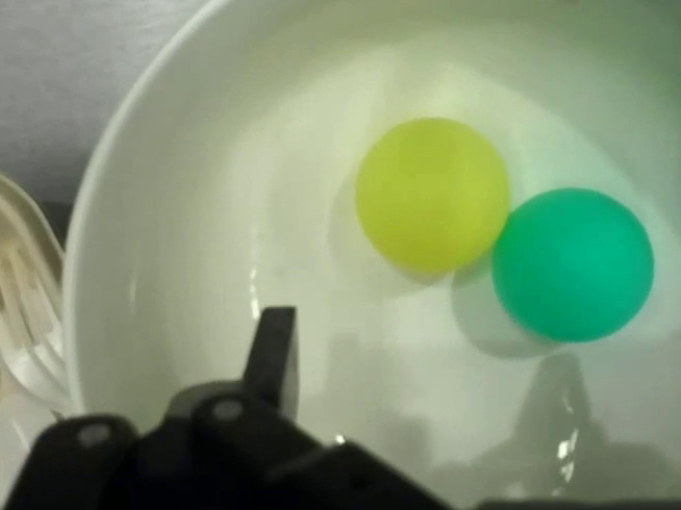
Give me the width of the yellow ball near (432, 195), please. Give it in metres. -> 0.040
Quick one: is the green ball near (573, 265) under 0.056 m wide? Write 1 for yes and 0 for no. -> 1
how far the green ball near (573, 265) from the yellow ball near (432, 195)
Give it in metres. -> 0.038
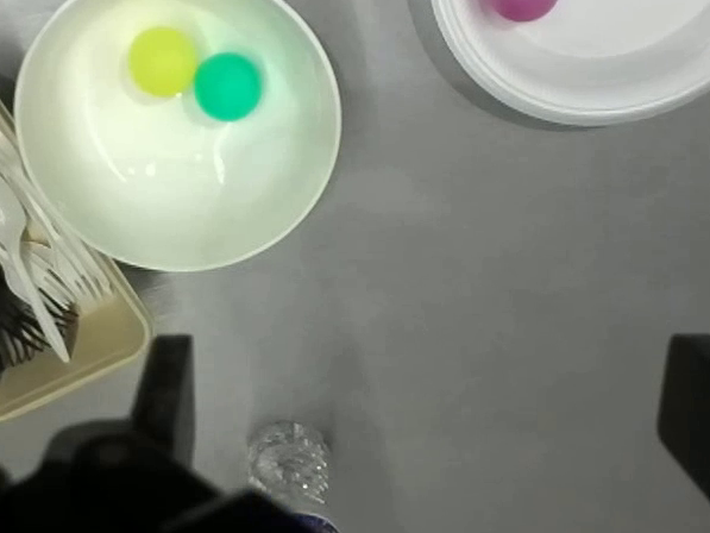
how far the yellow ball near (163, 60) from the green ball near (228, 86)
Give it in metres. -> 0.040
